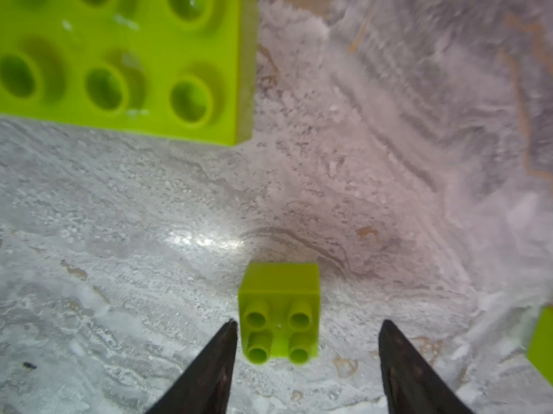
Would it be accurate to say the square lego brick at x=280, y=288 is farther from the camera than the longer lime brick at x=144, y=66? -> yes
From which side of the photo should a sideways-moving cover start so that the square lego brick at x=280, y=288 stays visible longer than the longer lime brick at x=144, y=66, right or left? -> left
Which direction should a lid resting on the square lego brick at x=280, y=288 be shifted in the image to cover the longer lime brick at x=144, y=66 instead, left or right? -> left
